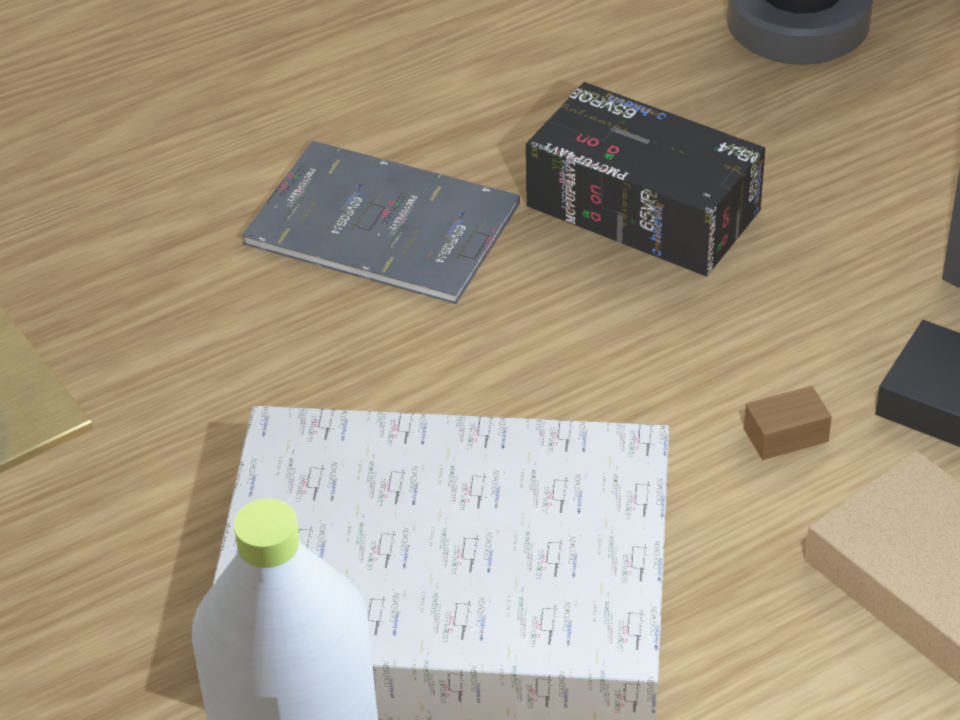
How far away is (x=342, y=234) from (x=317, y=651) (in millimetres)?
618

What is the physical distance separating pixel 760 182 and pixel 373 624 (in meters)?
0.50

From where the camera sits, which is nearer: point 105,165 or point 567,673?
point 567,673

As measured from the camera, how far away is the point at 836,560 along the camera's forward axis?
4.699ft

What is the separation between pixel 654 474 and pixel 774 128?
1.398ft

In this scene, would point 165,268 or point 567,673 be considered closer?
point 567,673

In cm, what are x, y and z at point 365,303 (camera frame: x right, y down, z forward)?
(-8.2, -4.1, 164.2)

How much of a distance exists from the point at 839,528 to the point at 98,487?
1.601 ft

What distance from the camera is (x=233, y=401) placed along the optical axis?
5.171 ft

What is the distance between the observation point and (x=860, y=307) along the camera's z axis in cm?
162.6

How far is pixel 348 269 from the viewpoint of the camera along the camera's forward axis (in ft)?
5.46

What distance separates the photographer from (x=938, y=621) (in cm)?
138.3

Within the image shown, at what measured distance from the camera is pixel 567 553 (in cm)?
140.1

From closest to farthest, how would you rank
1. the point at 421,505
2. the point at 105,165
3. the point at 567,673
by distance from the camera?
the point at 567,673, the point at 421,505, the point at 105,165

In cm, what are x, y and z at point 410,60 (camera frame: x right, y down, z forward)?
(-5.6, -24.1, 184.2)

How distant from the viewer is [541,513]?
1425 mm

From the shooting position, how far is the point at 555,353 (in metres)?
1.60
